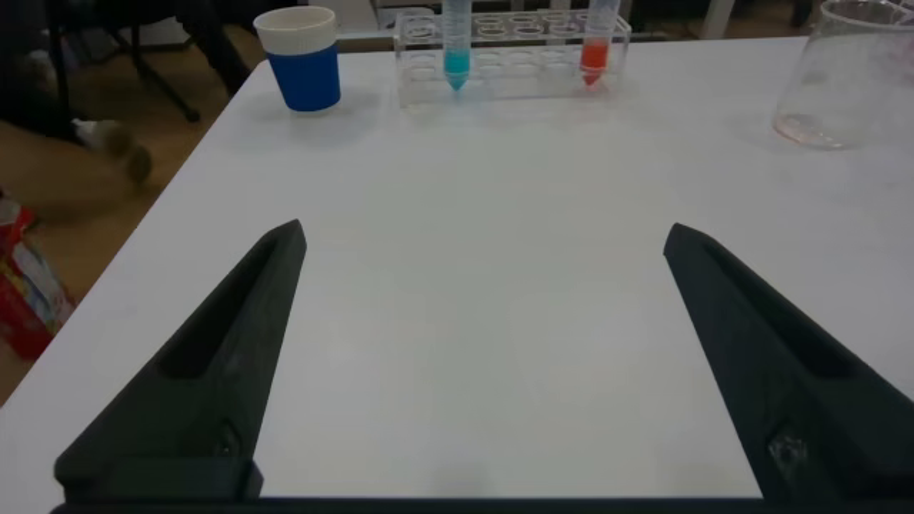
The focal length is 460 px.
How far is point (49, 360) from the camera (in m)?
0.276
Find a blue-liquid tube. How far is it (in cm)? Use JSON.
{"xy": [454, 56], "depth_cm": 47.7}
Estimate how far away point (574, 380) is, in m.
0.259
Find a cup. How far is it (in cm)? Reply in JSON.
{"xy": [296, 29], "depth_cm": 42.1}
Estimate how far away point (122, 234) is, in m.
1.500
